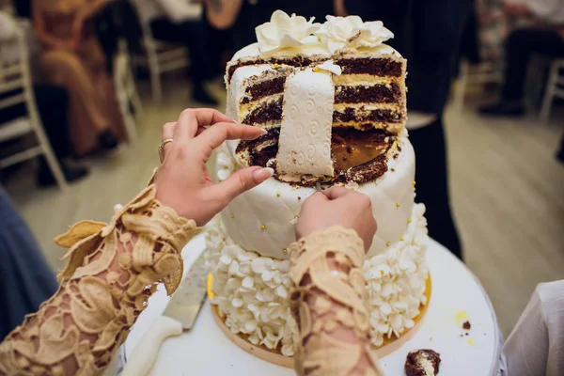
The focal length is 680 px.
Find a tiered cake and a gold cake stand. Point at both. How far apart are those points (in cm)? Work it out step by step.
Tiered cake: at (311, 152), depth ≈ 85.7 cm
Gold cake stand: at (289, 362), depth ≈ 88.8 cm
Gap in the image plane ≈ 27.5 cm
Depth gap = 88.8 − 85.7 = 3.1 cm
Distance = √(gap in the image plane² + depth gap²) = √(27.5² + 3.1²) = 27.7 cm
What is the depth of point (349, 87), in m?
0.989
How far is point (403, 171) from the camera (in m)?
0.886
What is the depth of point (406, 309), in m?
0.907
